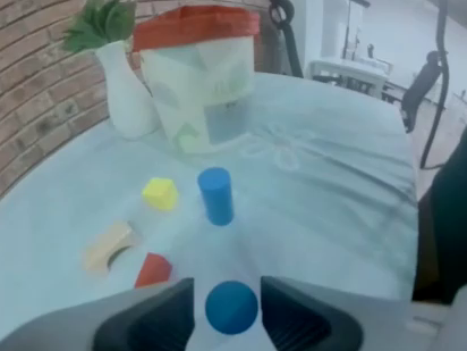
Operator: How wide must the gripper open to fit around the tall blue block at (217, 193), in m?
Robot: Looks like 0.03 meters.
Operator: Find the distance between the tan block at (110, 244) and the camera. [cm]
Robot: 16 centimeters, roughly.
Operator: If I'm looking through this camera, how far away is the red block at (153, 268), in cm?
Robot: About 14 centimeters from the camera.
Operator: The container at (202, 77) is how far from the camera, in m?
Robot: Depth: 0.20 meters.
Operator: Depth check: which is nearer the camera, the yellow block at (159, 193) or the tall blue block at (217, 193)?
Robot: That's the tall blue block.
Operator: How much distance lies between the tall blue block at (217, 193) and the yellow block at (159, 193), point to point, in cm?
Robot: It comes to 8 centimeters.
